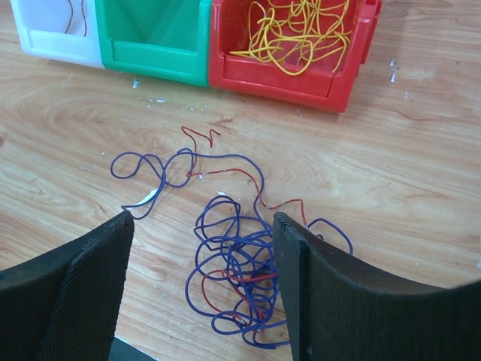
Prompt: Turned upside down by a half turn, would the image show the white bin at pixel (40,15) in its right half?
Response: Yes.

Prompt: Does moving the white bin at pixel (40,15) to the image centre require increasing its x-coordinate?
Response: Yes.

